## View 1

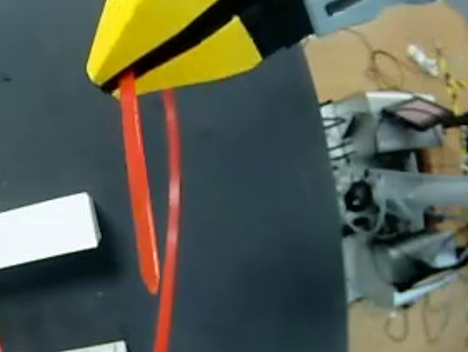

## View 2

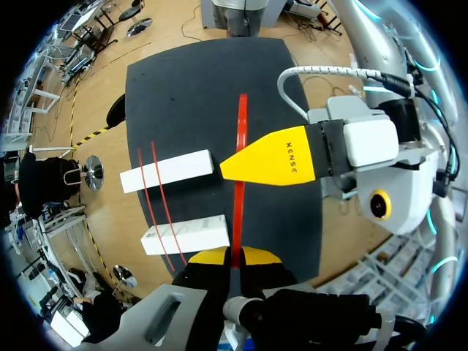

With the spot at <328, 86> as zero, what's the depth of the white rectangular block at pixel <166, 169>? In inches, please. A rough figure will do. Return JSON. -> {"result_in": -37}
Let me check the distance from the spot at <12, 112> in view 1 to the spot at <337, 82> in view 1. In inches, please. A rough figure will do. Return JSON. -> {"result_in": 59}
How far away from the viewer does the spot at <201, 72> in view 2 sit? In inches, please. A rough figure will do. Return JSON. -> {"result_in": 18}
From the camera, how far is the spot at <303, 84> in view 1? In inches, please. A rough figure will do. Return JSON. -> {"result_in": 24}
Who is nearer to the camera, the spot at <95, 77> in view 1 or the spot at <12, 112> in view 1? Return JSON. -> {"result": "spot at <95, 77> in view 1"}
